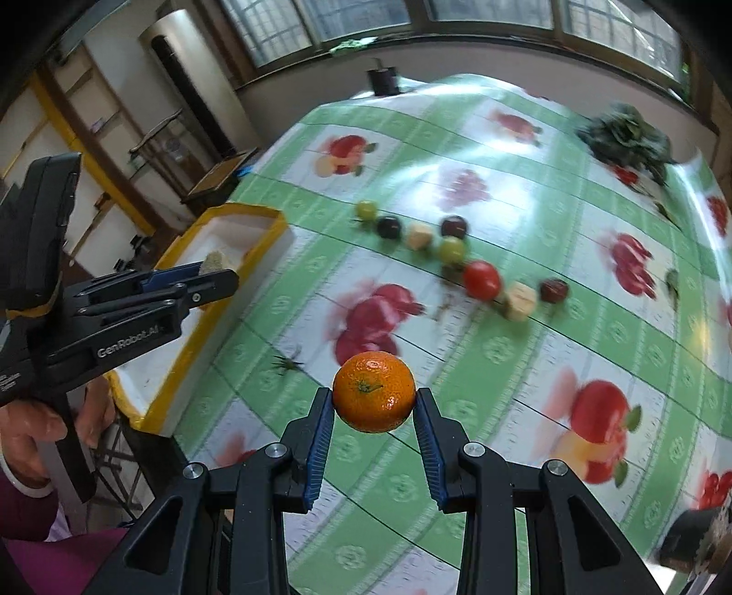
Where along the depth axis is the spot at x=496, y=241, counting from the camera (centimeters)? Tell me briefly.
24.9 centimeters from the camera.
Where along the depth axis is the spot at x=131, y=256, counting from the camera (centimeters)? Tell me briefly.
140.3 centimeters from the camera.
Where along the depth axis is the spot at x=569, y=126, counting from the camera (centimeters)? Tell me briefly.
30.9 centimeters from the camera.
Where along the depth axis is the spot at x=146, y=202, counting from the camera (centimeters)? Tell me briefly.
137.7 centimeters from the camera.
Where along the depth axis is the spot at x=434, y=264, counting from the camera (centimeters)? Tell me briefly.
25.6 centimeters from the camera.
